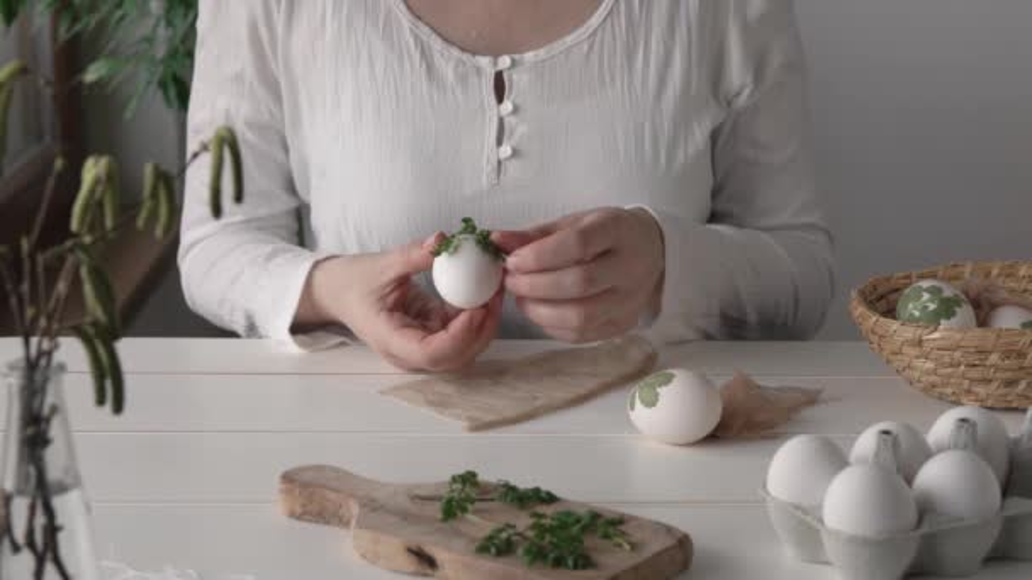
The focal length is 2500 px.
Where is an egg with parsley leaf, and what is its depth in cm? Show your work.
Position in the image: (676, 406)
Edges: (628, 406), (722, 407)
Apparent span = sqrt((722 - 628)^2 + (407 - 406)^2) = 94 px
Physical span ≈ 5.6 cm
Depth = focal length * physical span / apparent span = 2500 * 5.6 / 94 = 148.9 cm
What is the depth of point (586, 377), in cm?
162.5
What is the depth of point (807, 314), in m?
1.85
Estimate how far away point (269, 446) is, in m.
1.50
